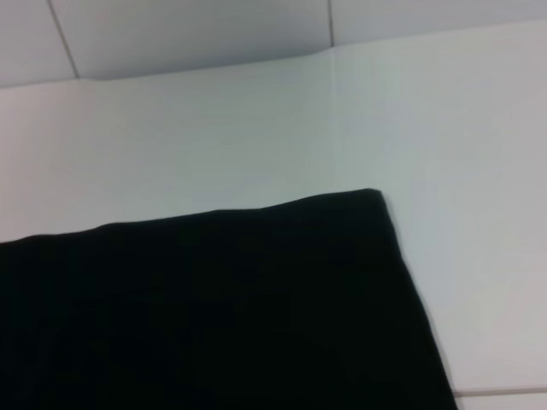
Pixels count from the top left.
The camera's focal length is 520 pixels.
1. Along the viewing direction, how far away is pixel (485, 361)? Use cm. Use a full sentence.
The photo places pixel (485, 361) at a depth of 29.5cm.
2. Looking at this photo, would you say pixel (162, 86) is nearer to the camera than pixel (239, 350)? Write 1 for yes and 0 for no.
0
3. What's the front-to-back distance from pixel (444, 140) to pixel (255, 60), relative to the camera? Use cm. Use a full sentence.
Measured from the camera, pixel (255, 60) sits behind pixel (444, 140) by 24.0cm.
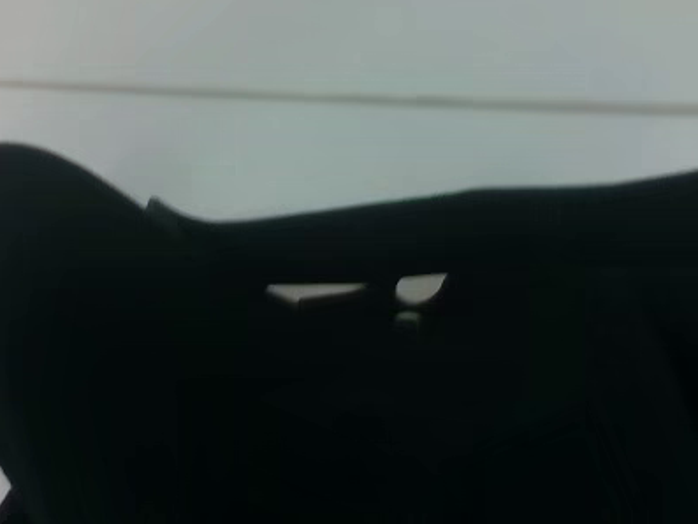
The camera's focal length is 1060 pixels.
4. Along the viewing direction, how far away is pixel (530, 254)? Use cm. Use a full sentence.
The photo places pixel (530, 254) at a depth of 28.9cm.
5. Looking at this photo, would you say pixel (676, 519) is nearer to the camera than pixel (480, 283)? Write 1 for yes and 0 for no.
1
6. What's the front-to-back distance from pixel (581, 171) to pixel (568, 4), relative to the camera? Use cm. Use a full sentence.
Measured from the camera, pixel (568, 4) sits behind pixel (581, 171) by 4.7cm.
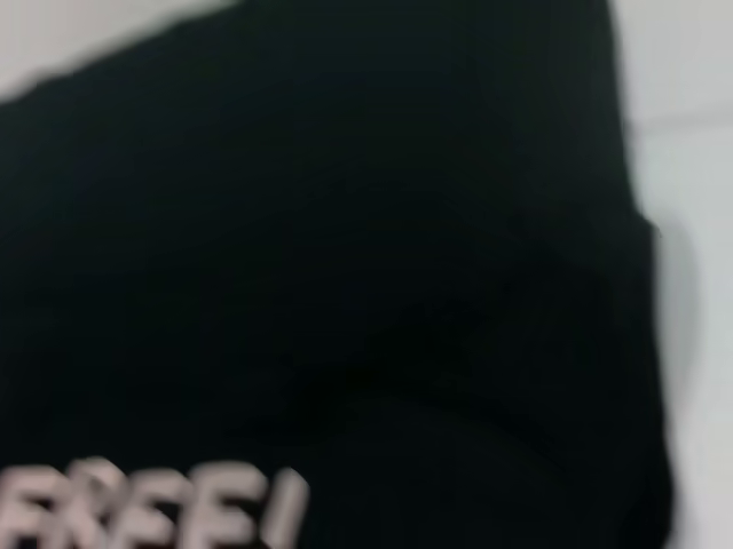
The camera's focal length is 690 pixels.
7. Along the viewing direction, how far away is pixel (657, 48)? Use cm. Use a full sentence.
The photo places pixel (657, 48) at a depth of 33.6cm.
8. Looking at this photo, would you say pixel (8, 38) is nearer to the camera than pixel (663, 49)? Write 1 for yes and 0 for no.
0
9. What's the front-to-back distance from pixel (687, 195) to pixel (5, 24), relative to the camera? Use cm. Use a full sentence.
Measured from the camera, pixel (5, 24) sits behind pixel (687, 195) by 32.8cm.
